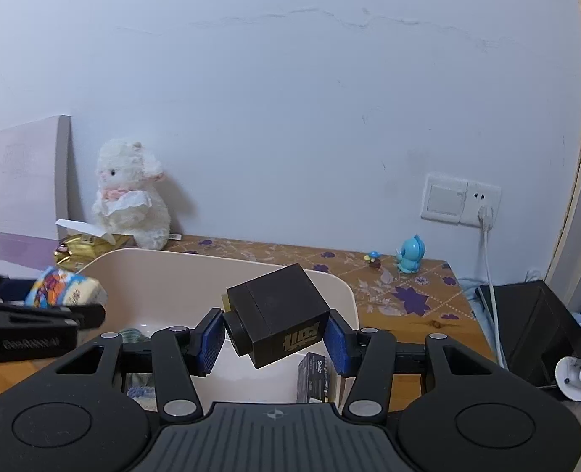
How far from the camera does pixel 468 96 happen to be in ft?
1.555

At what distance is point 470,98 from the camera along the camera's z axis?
1.561ft

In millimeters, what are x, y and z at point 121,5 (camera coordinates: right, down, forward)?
(-346, -494, 460)

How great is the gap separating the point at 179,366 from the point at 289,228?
55.7 centimetres

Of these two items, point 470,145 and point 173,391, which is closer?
point 173,391

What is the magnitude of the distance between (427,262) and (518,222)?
0.237 m

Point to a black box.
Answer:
[277, 315]

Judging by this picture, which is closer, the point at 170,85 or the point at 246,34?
the point at 246,34

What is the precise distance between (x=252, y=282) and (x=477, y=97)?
0.570 meters

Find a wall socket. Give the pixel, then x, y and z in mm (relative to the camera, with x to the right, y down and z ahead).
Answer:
[462,200], at (337, -72, 552)

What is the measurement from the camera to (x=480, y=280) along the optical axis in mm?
611

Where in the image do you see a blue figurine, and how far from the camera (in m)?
(411, 254), 0.540 m

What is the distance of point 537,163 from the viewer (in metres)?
0.497

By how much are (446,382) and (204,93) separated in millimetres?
594

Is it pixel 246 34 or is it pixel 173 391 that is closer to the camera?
pixel 173 391

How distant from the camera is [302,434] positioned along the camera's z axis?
50 millimetres

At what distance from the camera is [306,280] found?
138mm

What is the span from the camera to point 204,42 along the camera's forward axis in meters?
0.492

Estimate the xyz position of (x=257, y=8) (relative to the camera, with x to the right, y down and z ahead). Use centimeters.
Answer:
(-5.2, -41.0, 45.7)

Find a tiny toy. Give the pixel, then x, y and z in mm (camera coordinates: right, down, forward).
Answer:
(373,260), at (154, 44, 567)

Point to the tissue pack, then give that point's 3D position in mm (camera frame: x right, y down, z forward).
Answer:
(67,292), at (-166, 41, 190)

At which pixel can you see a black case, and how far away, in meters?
[529,328], 0.452 meters

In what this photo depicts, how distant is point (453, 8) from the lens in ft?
1.328
